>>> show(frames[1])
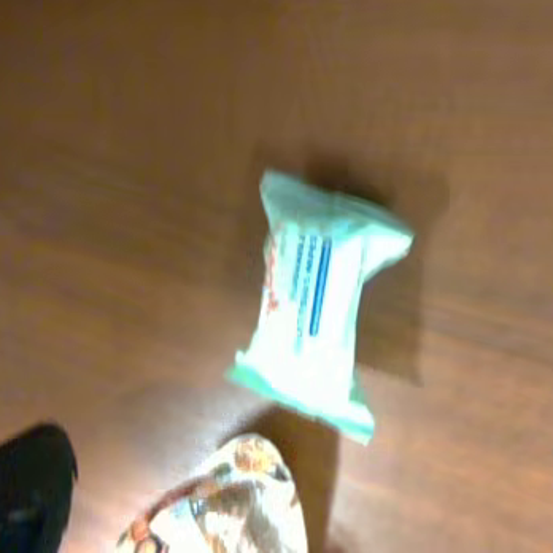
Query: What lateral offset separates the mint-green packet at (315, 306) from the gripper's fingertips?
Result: 0.6 inches left
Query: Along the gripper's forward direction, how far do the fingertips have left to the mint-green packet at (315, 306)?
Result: ~5.7 inches
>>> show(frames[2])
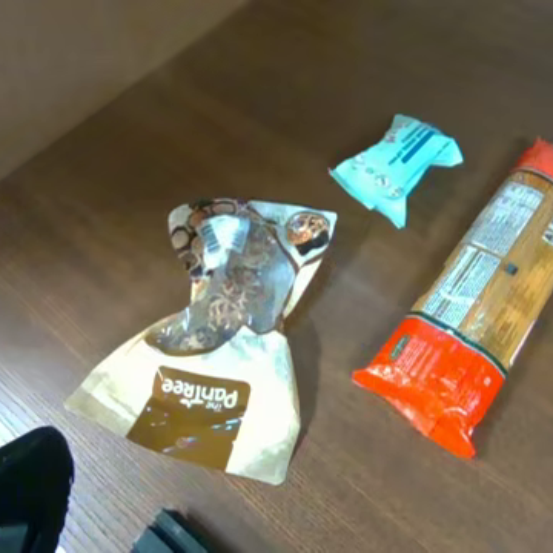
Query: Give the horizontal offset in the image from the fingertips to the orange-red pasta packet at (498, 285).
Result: 4.9 inches right
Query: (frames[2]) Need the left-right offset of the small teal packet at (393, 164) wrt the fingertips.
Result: 1.9 inches right
